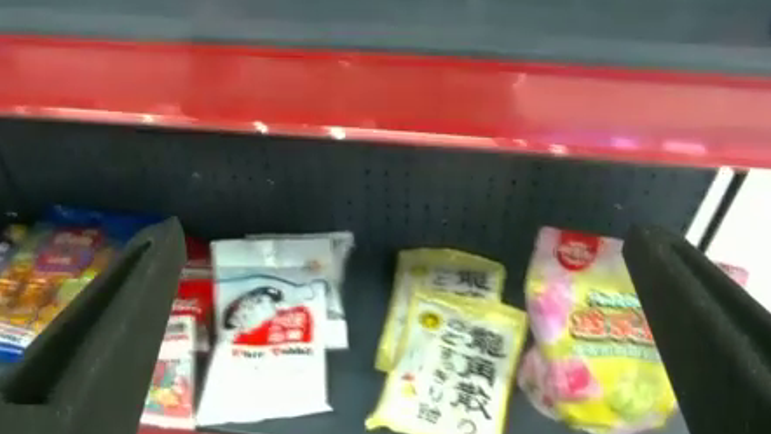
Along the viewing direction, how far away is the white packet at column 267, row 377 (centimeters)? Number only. 61.5
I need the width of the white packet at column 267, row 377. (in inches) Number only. 4.6
